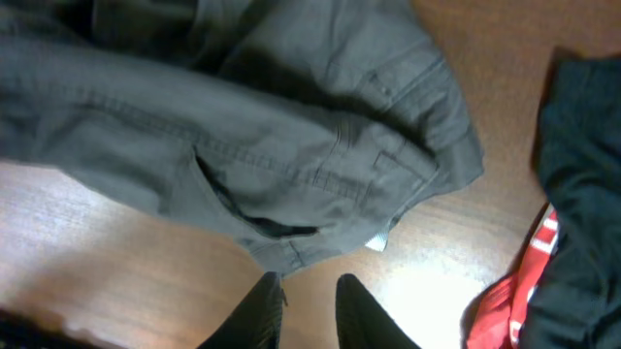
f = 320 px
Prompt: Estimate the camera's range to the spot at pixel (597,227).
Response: 26.8 centimetres

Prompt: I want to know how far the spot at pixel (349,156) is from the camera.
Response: 21.8 centimetres

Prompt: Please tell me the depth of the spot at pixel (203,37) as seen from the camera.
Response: 26.4 centimetres

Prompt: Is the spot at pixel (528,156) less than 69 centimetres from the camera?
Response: yes

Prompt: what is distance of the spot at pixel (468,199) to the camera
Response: 30.2 centimetres

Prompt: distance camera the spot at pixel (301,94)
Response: 25.8 centimetres

